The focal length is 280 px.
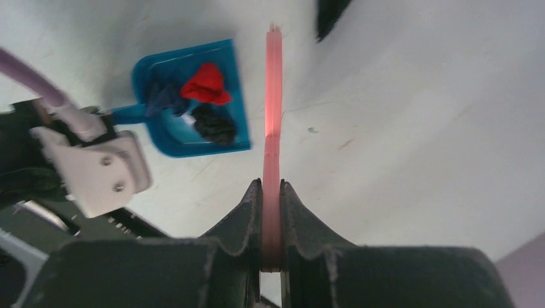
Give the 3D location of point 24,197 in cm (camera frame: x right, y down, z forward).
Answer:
(-18.6, 3.3, 20.4)

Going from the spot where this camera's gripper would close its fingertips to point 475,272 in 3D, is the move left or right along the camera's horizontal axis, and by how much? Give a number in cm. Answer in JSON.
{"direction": "right", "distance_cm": 2.5}

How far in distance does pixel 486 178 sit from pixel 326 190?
0.214m

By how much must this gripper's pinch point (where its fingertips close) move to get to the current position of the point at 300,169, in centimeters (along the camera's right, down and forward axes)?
(3.5, 0.2, 21.0)

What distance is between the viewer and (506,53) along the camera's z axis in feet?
0.996

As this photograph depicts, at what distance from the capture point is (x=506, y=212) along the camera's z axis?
1.276ft

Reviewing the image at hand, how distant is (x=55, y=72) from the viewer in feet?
1.007

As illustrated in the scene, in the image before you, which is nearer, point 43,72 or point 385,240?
point 43,72

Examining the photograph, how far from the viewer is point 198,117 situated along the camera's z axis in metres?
0.321

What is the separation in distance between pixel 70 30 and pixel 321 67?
271mm

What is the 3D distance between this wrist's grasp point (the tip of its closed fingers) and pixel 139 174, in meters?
0.103

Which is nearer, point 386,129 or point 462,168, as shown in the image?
point 386,129

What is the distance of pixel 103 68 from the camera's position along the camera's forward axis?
30.6cm

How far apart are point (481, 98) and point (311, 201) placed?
9.49 inches

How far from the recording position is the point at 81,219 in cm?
38.5

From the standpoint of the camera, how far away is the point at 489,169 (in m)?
0.361

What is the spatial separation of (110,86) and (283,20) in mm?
208

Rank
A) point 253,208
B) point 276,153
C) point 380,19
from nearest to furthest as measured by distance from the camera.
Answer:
1. point 253,208
2. point 276,153
3. point 380,19

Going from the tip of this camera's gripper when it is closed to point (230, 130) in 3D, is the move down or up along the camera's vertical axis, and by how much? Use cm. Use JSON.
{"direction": "up", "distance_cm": 4.5}

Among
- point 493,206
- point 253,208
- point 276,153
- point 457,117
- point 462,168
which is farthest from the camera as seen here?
point 493,206

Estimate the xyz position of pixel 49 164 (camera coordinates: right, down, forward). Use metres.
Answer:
(-0.167, 0.008, 0.202)

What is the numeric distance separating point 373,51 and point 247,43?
0.451ft

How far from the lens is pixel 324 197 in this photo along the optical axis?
0.376m

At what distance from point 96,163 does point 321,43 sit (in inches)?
9.44

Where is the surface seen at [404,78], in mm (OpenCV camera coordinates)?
(148, -86, 314)

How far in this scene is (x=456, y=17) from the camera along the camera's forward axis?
0.947 feet

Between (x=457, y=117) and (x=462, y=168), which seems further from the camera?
(x=462, y=168)
